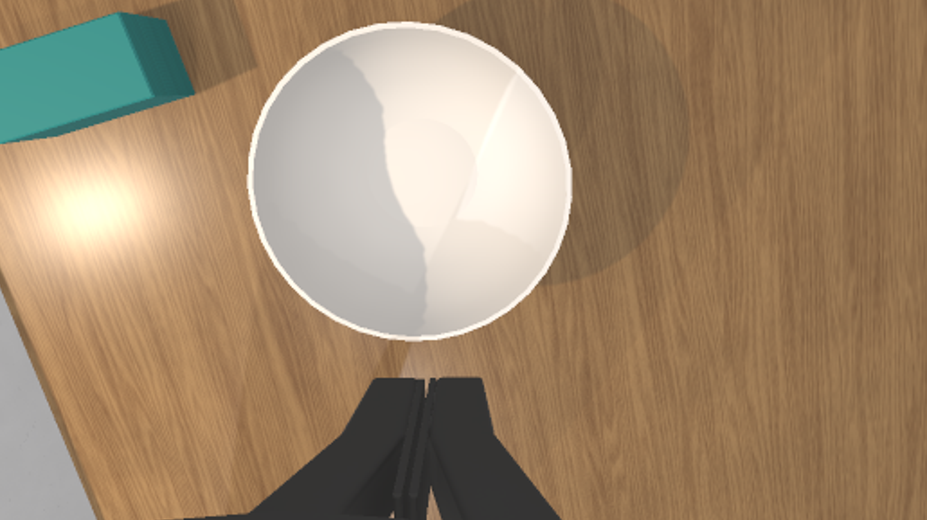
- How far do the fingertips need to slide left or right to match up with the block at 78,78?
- Around 22.1 centimetres to the left.
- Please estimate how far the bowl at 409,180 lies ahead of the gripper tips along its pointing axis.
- Approx. 28.0 centimetres.
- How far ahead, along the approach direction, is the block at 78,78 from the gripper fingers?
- The block at 78,78: 23.7 centimetres.
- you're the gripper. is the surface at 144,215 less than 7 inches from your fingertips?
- no
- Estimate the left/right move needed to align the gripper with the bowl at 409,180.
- Approximately 4.0 centimetres to the left.
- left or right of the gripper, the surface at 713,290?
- It's right for the surface at 713,290.
